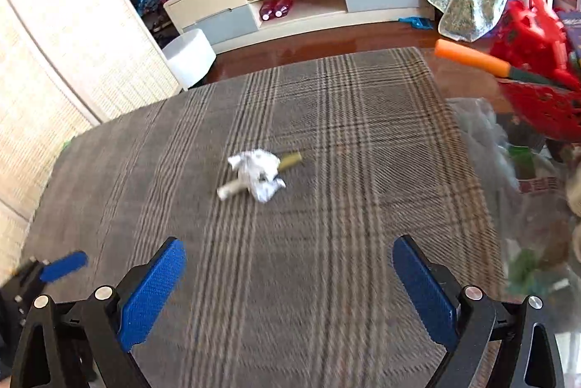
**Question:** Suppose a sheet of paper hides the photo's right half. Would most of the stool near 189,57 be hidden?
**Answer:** no

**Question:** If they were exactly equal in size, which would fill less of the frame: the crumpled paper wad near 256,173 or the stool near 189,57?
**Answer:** the stool

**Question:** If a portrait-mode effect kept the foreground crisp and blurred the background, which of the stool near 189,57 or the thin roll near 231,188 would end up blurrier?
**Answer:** the stool

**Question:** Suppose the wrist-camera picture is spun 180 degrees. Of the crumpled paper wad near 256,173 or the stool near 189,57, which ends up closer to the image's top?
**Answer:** the crumpled paper wad

